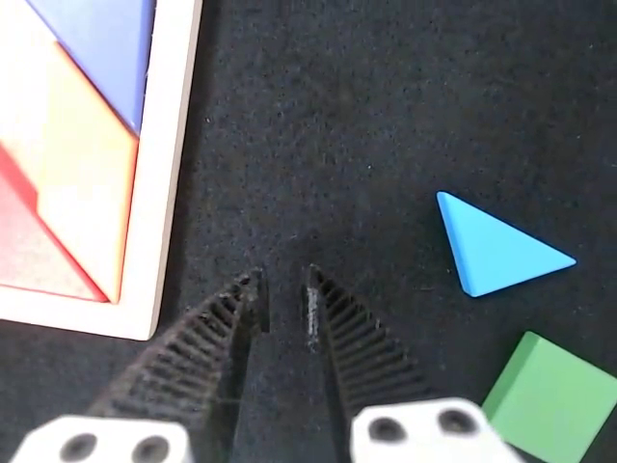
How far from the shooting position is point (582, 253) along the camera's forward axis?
144mm

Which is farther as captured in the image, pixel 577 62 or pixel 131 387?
pixel 577 62

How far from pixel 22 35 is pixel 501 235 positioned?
0.502 ft

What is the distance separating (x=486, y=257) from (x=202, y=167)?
0.091 metres

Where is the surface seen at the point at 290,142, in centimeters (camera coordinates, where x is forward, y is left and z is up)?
(13.5, 0.4, 2.5)

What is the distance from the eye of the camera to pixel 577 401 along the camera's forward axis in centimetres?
14.0

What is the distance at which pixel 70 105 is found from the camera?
0.129 meters

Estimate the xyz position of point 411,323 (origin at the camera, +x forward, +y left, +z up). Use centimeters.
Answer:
(14.4, -3.6, -3.3)

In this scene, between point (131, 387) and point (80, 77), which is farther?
point (80, 77)

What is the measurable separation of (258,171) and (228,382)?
67 mm

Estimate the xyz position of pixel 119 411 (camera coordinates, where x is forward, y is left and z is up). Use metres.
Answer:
(0.081, 0.034, -0.034)

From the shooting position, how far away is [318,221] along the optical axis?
139mm

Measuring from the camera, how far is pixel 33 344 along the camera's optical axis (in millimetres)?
139

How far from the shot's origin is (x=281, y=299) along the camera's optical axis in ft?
0.463

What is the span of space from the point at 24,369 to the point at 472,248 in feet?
0.477

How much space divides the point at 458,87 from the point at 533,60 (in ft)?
0.082

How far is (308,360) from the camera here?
0.144 meters

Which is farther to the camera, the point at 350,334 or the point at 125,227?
the point at 125,227

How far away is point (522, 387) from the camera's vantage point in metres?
0.140

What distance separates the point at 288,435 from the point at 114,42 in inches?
5.26

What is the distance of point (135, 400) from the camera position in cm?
8.3
